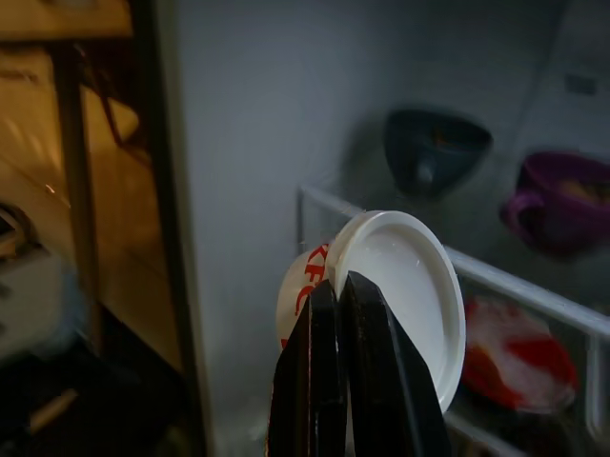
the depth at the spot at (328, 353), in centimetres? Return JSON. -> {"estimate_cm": 7.5}
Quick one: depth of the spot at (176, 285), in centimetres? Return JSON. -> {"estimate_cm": 29.7}
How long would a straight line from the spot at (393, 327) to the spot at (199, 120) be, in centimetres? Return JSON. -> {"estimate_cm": 18.6}
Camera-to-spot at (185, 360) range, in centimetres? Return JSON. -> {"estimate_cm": 34.5}
